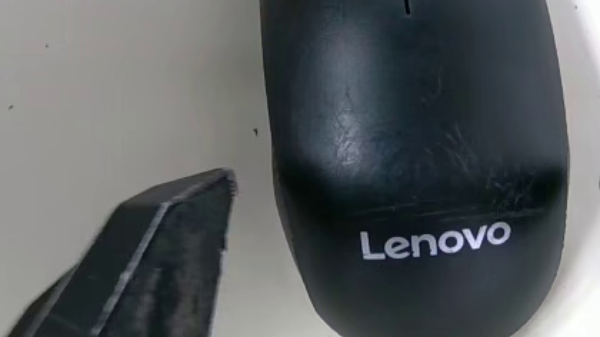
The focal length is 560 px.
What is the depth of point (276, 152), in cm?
11.1
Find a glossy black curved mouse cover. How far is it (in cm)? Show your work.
Pixel: (415, 103)
Opposite edges: (269, 110), (558, 84)
Apparent size = sqrt((558 - 269)^2 + (110 - 84)^2) = 290 px
Actual size ≈ 5.7 cm
Distance = focal length * actual size / apparent size = 560 * 5.7 / 290 = 11.0 cm
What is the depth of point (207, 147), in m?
0.126
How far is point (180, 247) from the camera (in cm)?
7.2
